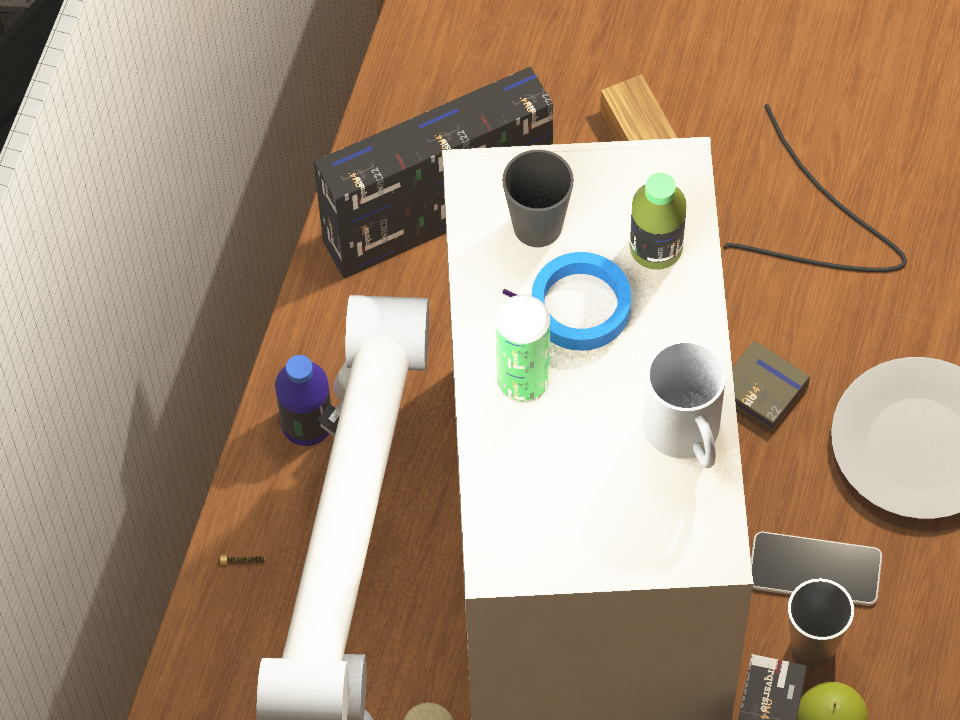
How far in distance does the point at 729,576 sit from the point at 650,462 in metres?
0.144

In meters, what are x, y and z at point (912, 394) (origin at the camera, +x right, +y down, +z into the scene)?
(0.510, 0.041, 3.741)

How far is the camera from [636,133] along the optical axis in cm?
385.5

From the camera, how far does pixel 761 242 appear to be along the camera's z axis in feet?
12.613

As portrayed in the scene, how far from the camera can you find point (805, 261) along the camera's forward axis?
150.64 inches

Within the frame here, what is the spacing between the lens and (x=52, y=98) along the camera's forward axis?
10.846 feet

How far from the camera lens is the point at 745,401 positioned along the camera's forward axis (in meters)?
3.716

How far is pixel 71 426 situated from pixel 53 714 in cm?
44.5

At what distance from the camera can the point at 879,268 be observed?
3.820m

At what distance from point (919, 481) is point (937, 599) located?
14.7cm

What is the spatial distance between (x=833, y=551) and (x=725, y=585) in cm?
58.3

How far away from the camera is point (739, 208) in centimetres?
386.7

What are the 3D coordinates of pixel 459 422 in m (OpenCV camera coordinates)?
(-0.021, 0.062, 3.175)

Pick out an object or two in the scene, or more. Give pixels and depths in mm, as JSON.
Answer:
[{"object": "plate", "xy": [903, 436], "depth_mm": 3718}, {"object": "bolt", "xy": [240, 559], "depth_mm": 3653}]

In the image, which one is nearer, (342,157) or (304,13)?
(342,157)

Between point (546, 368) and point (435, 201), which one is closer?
point (546, 368)

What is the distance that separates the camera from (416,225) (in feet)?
12.477

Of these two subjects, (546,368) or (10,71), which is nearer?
(546,368)
